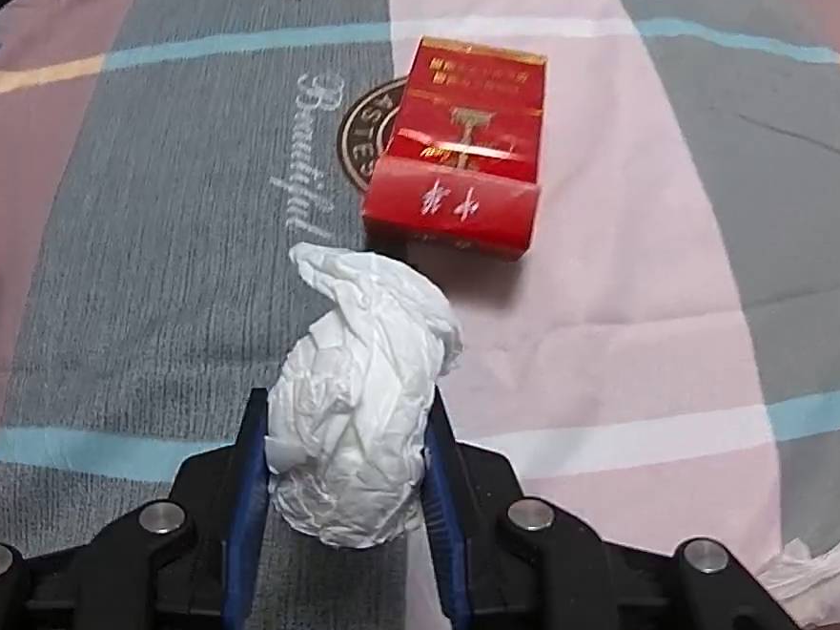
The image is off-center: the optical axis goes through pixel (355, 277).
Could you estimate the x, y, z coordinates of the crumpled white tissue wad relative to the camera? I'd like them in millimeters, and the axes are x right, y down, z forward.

(2, 26, 104)

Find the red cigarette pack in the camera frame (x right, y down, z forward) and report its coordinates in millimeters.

(41, -37, 208)

